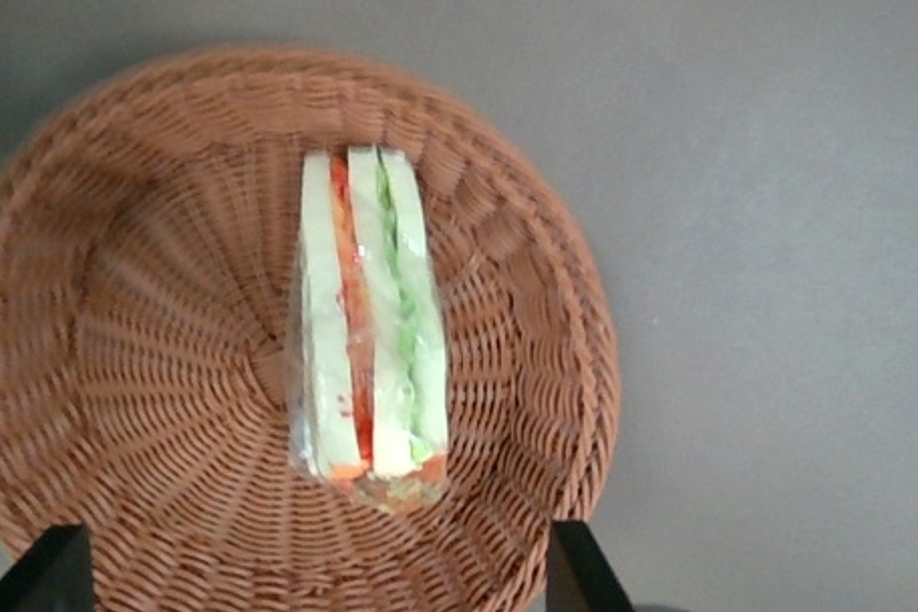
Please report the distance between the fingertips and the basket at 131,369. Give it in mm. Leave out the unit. 250
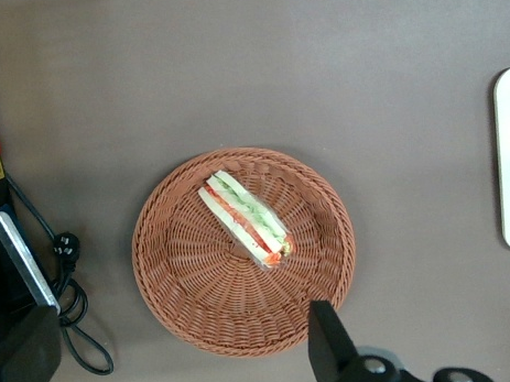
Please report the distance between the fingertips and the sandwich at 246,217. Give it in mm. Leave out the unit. 348
